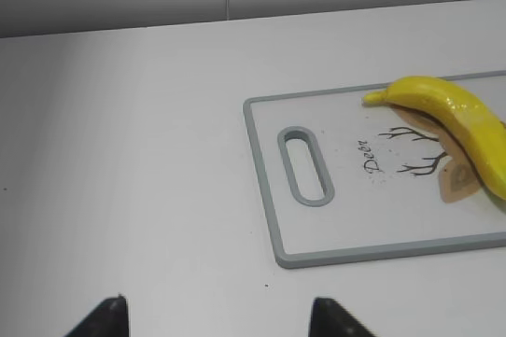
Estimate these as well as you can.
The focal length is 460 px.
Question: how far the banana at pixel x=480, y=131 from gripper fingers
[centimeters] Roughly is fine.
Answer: 41

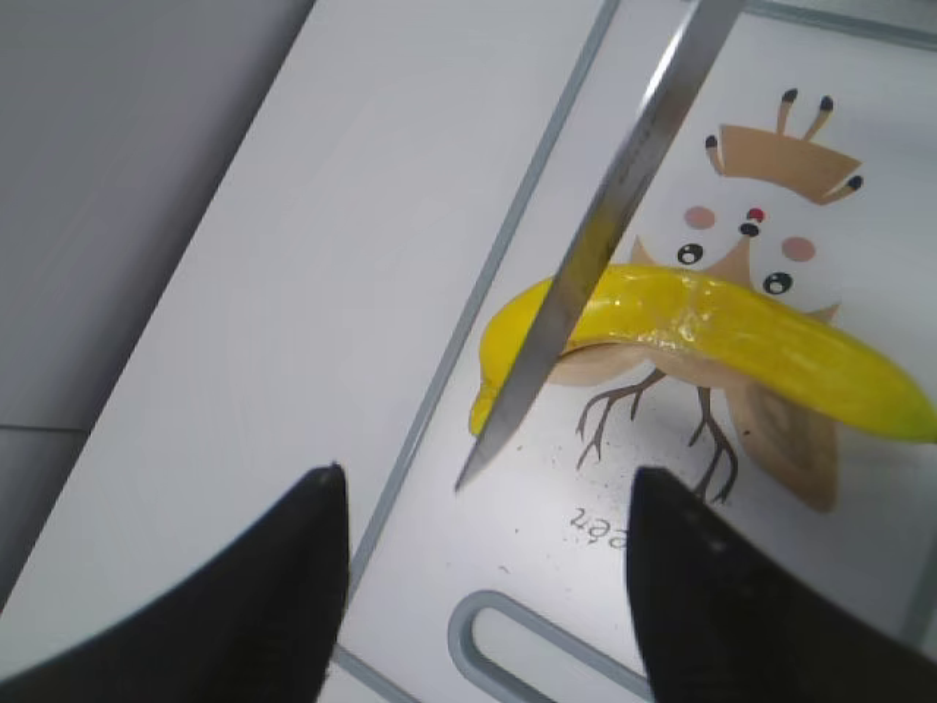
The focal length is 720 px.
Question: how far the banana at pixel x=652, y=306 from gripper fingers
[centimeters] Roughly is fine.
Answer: 19

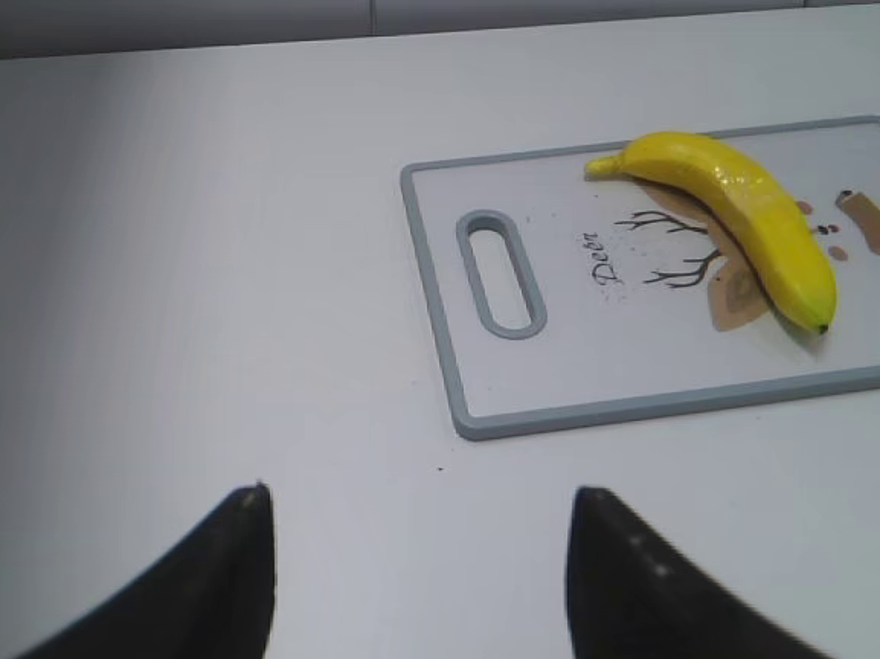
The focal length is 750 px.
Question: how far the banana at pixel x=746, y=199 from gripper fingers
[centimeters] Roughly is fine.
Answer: 41

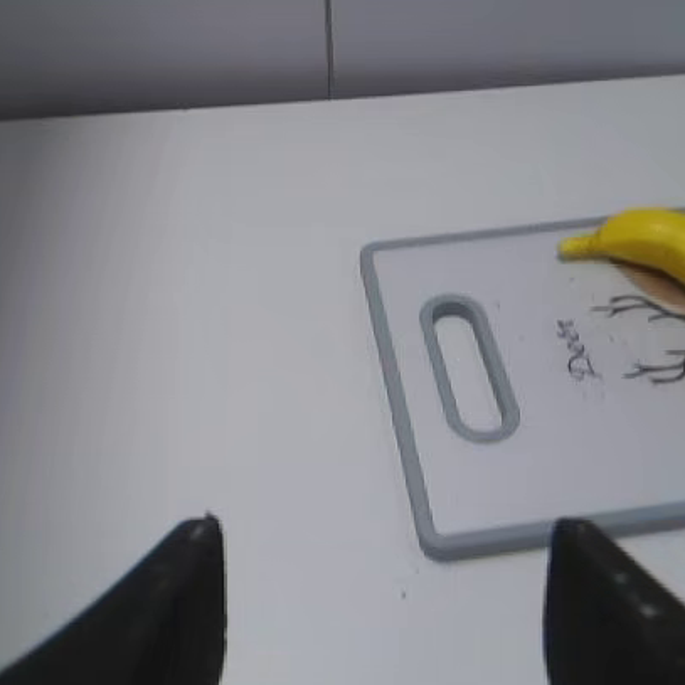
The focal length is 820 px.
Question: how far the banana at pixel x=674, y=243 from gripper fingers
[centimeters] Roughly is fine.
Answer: 43

